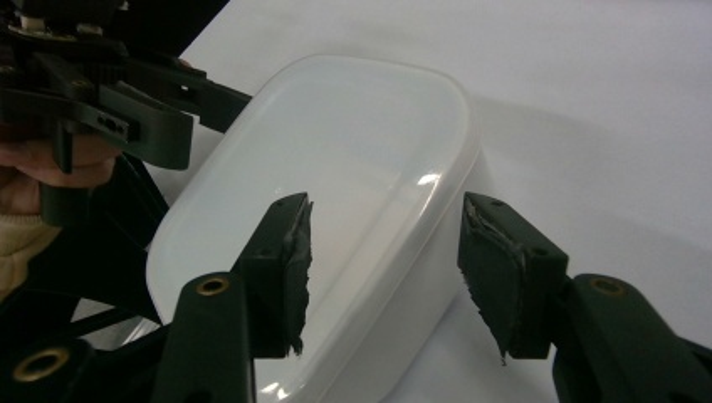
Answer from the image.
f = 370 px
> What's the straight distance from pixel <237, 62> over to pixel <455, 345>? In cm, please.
31.7
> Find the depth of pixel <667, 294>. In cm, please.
12.1
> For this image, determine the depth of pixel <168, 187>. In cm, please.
31.3
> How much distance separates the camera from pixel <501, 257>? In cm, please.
7.7
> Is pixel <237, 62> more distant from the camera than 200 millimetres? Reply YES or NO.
YES.
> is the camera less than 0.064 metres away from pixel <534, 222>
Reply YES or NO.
NO.
